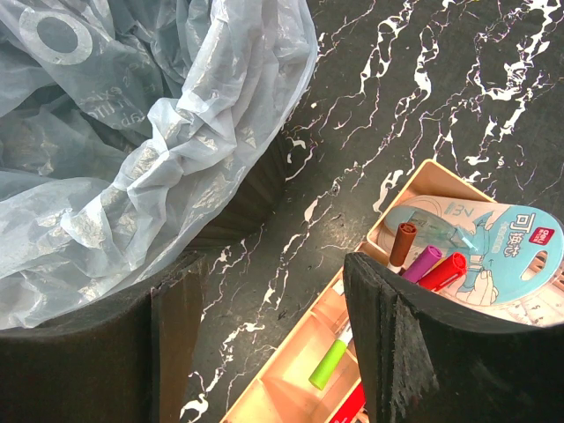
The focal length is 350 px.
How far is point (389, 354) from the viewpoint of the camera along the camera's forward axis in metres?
0.095

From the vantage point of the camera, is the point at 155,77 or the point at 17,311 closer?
the point at 17,311

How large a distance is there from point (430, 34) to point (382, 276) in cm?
37.9

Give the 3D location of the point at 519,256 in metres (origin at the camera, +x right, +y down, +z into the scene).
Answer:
(0.152, 0.027, 0.221)

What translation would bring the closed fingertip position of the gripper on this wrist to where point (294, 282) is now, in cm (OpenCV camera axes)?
(2.1, 5.5, 22.1)

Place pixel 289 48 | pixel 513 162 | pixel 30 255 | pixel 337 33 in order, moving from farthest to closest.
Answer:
pixel 337 33 > pixel 513 162 > pixel 289 48 > pixel 30 255

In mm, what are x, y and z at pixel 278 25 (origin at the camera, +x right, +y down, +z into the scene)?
(-2, -93, 169)

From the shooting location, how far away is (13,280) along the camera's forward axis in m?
0.114

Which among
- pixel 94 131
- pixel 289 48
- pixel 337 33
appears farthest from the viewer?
pixel 337 33

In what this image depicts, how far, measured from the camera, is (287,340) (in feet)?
1.054

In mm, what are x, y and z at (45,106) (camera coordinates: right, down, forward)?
(-191, -87, 276)

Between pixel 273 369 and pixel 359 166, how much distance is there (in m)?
0.226

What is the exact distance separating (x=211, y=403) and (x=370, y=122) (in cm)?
34.7

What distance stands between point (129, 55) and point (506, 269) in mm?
310

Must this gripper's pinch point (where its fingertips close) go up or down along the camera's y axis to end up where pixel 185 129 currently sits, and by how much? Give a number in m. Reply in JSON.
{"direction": "up", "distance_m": 0.044}

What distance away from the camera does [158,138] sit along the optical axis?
0.362 feet

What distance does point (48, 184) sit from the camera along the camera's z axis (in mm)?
155

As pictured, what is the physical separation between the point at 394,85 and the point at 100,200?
0.356 m

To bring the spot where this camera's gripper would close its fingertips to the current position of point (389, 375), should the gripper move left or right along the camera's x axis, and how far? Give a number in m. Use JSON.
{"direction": "right", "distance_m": 0.037}

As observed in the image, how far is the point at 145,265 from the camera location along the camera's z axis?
12.2 cm

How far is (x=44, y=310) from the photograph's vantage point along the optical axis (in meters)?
0.117

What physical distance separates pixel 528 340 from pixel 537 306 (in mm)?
353

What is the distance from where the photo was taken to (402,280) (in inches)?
4.22

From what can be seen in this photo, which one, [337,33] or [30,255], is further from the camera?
[337,33]

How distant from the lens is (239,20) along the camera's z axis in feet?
0.376

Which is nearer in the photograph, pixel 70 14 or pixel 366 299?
pixel 366 299

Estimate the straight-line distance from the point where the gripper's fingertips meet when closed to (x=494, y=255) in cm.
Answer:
17.6
